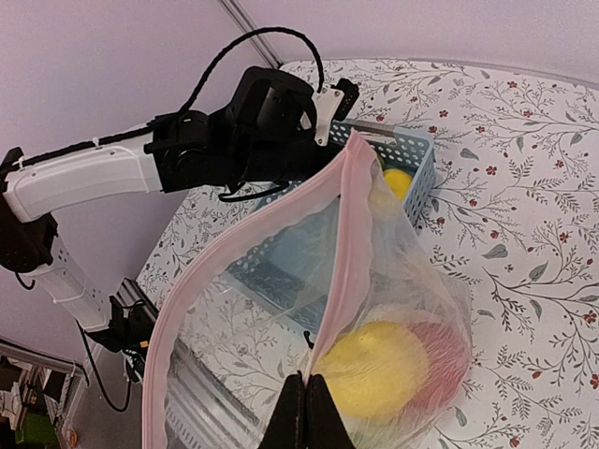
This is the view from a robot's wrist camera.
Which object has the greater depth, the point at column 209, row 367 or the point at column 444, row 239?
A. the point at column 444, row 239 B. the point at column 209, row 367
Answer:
B. the point at column 209, row 367
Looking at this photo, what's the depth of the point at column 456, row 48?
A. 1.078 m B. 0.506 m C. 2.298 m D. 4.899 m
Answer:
B. 0.506 m
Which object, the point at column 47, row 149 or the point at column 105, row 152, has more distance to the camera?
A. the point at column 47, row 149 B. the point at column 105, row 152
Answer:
A. the point at column 47, row 149
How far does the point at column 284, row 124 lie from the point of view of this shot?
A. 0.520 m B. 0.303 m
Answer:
B. 0.303 m
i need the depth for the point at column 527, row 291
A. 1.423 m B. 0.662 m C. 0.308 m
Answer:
C. 0.308 m
